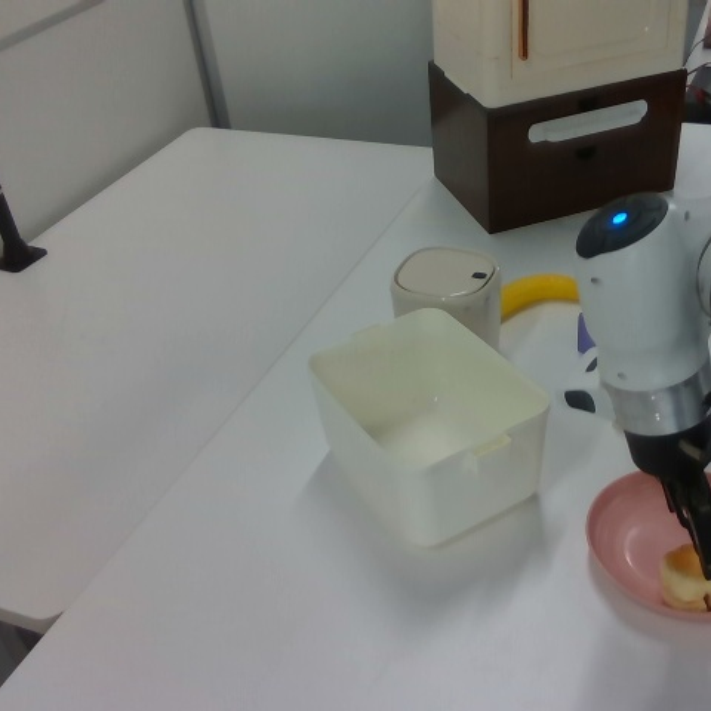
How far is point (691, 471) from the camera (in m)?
0.745
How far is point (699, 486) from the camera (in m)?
0.755
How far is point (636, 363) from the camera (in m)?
0.684
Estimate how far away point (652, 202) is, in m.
0.650
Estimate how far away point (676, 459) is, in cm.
73.9
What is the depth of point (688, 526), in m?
0.774
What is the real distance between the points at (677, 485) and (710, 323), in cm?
14.6
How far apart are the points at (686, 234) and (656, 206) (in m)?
0.032
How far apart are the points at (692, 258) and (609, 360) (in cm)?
10.0
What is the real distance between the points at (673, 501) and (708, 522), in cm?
4.7
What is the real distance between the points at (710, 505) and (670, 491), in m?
0.050
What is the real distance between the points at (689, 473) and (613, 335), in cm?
15.6
